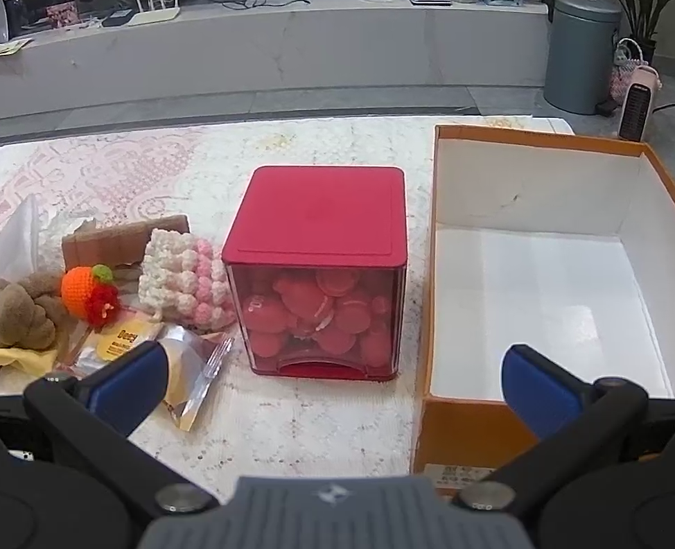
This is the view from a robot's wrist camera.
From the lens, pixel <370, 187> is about 36.4 centimeters away.
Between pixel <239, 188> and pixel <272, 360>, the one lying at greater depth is pixel <239, 188>.
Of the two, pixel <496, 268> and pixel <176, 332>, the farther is pixel <496, 268>.
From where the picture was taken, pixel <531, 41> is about 161.8 centimeters away.
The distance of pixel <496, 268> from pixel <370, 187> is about 16.1 centimeters.
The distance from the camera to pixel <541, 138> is 42.5 centimeters.
